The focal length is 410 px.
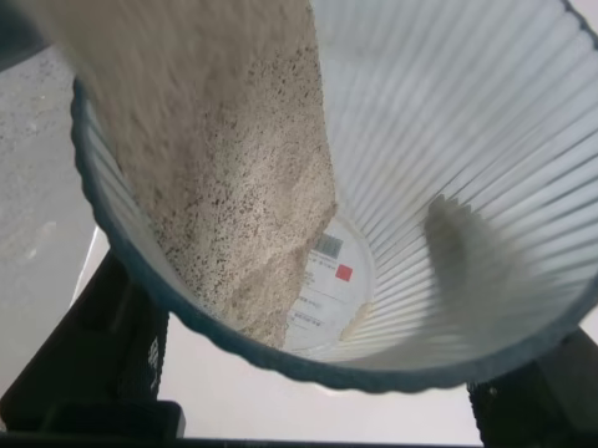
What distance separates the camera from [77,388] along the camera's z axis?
65mm

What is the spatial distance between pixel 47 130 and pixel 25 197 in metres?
0.074

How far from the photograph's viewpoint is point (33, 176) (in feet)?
0.999

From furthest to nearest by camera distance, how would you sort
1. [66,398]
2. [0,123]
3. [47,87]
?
1. [47,87]
2. [0,123]
3. [66,398]

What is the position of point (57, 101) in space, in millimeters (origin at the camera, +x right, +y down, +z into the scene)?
(-166, -85, 268)

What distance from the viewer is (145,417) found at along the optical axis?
62 millimetres

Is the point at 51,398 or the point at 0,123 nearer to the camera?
the point at 51,398

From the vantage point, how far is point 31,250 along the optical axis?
408 mm

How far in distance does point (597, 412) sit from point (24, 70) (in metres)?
0.273

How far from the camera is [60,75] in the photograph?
25.1 cm

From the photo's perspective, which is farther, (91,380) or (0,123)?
(0,123)

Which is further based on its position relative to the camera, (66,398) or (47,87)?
(47,87)

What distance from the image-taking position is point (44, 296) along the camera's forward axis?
58.4 cm

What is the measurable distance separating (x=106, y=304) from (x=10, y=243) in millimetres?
348

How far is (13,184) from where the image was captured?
285mm

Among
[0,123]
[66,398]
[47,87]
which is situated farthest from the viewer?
[47,87]

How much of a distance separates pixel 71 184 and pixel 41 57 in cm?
19.9

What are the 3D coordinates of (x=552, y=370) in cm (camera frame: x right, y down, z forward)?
(4.6, 2.7, 7.6)

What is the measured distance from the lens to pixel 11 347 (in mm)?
609

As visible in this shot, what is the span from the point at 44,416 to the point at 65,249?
539mm

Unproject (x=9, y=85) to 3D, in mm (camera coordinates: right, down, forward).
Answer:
(-159, -76, 210)

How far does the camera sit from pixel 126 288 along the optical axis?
8.3 cm

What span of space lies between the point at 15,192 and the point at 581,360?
1.144ft
